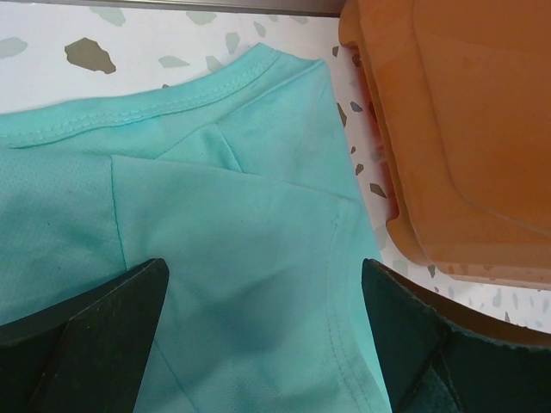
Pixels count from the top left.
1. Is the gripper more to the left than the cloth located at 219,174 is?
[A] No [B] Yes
[A]
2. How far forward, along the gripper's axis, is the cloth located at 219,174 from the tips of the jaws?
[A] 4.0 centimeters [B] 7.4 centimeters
[A]
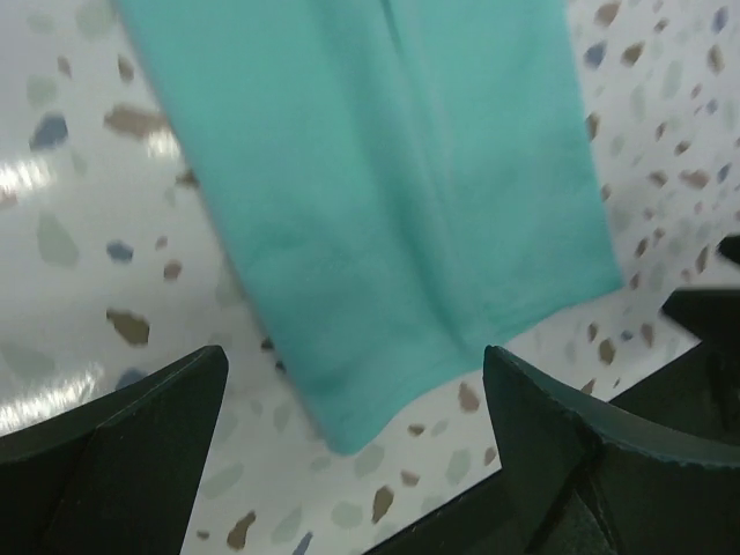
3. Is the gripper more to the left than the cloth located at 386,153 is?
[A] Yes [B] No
[A]
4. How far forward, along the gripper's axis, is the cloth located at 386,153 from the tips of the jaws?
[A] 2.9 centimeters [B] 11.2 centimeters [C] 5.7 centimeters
[B]
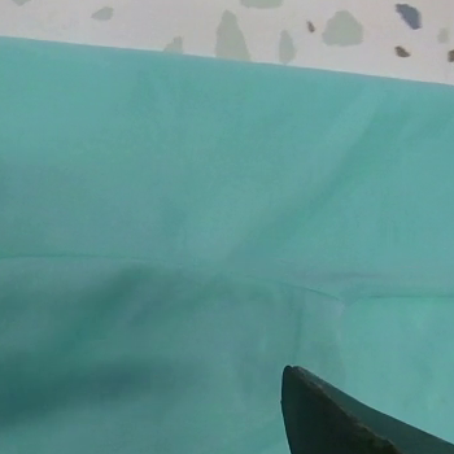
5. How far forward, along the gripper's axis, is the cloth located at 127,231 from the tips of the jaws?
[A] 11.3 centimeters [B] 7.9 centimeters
[B]
